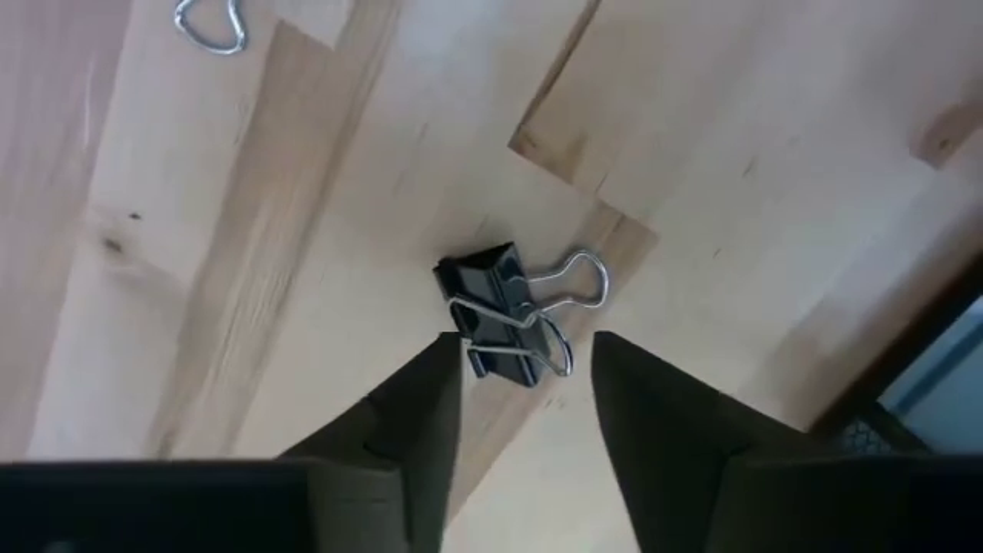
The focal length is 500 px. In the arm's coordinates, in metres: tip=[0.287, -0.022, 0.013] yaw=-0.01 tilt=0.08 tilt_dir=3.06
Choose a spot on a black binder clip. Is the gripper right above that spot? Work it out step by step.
Black binder clip: pixel (495, 314)
Going straight down, the gripper lands at: (537, 310)
Error right in the image ≈ -0.011 m
Error up in the image ≈ 0.000 m
Image right, in the arm's axes = (cos(yaw), sin(yaw)) = (cos(-0.01), sin(-0.01)) = (1.000, -0.010)
Image up, in the arm's axes = (-sin(yaw), cos(yaw)) = (0.010, 1.000)
Move = error right × image right + error up × image up = -0.011 × (1.000, -0.010) + 0.000 × (0.010, 1.000) = (-0.011, 0.000) m
Goal = tip + move = (0.287, -0.022) + (-0.011, 0.000) = (0.276, -0.022) m
Distance to move = √((-0.011)² + 0.000²) = 0.011 m
Lined up (within 0.02 m)? 0.011 < 0.02, so yes
